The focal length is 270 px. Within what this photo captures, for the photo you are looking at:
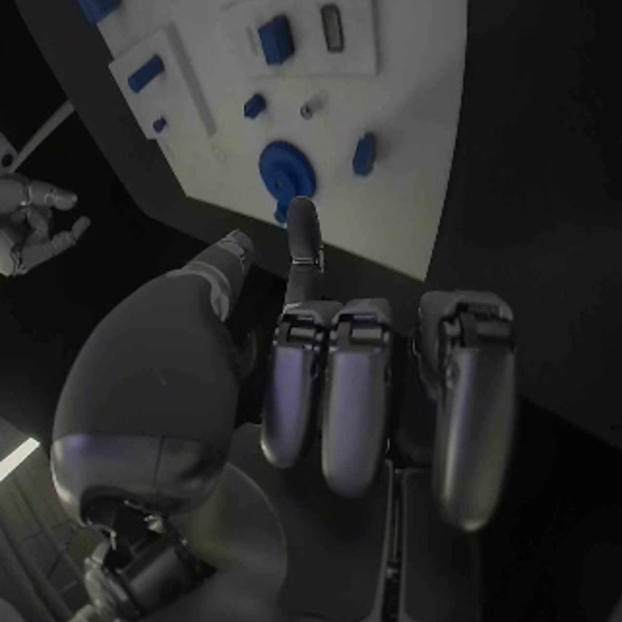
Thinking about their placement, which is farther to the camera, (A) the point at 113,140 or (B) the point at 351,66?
(A) the point at 113,140

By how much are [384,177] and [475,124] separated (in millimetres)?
79

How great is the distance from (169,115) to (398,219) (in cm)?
26.8

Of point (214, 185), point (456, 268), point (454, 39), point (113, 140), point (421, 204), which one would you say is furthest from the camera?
point (113, 140)

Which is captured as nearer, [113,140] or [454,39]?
[454,39]

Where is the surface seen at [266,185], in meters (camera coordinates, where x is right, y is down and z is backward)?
(-0.043, -0.102, -0.251)

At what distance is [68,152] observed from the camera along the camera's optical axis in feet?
2.86

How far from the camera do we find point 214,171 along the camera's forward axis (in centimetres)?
31.1

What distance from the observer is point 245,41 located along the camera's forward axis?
14.9 cm

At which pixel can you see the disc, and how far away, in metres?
(287, 171), 0.227 metres

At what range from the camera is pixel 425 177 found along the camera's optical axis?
0.18m

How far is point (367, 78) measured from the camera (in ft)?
0.48

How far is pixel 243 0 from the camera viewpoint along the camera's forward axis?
0.409 ft

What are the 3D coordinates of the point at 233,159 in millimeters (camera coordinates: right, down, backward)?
(-87, -142, -277)

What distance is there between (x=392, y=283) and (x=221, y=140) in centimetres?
23.5

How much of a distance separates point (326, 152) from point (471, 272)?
0.16 metres

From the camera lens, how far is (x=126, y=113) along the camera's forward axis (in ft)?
1.01

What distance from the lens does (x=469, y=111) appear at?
0.434ft
